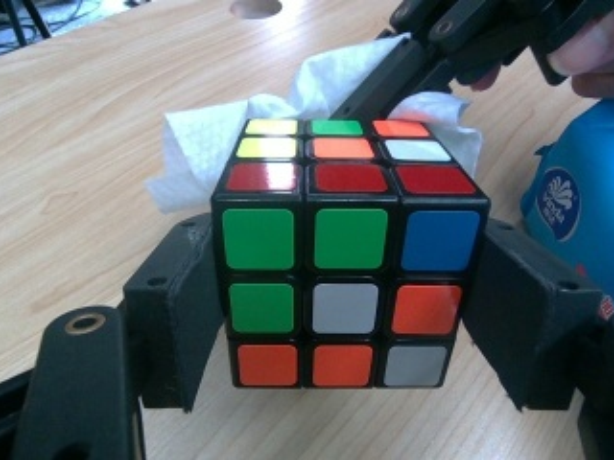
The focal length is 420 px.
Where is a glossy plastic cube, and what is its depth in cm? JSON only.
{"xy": [350, 252], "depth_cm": 8.5}
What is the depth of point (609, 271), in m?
0.150
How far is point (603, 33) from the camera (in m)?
0.119
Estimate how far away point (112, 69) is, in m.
0.320
